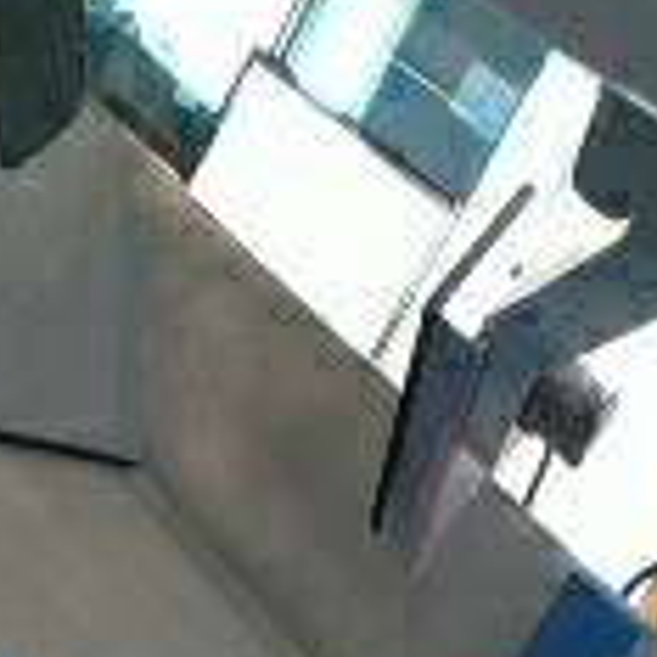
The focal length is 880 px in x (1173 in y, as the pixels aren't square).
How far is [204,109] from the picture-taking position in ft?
13.810

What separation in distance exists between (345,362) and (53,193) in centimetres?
22.1

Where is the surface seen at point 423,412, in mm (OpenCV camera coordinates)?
(12, 8, 115)

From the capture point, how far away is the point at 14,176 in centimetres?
54.3

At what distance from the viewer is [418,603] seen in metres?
0.578

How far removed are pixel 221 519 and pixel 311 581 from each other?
0.072 metres

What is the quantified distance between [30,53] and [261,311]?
0.503m

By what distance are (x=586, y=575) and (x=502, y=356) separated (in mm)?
308

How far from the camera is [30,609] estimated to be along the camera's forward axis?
37.2 centimetres

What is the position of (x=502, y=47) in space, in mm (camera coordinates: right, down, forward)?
(726, -896, 4101)

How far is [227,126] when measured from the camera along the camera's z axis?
2.658 m

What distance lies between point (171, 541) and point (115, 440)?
0.074 meters

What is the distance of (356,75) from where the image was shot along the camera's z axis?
4201 mm

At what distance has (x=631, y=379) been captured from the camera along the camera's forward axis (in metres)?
2.705

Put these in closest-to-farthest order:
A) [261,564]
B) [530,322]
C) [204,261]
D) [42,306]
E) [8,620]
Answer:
[530,322]
[8,620]
[42,306]
[261,564]
[204,261]

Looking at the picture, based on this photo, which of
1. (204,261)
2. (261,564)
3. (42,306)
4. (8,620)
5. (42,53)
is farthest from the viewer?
(204,261)

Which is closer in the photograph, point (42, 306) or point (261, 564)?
point (42, 306)

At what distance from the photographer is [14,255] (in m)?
0.528

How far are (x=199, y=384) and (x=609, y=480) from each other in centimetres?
222.0

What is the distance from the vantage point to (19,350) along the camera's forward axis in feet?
1.691

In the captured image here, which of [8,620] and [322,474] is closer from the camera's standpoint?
[8,620]

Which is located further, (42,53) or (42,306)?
(42,306)

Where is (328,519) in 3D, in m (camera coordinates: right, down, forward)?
(0.000, 0.098, 0.602)
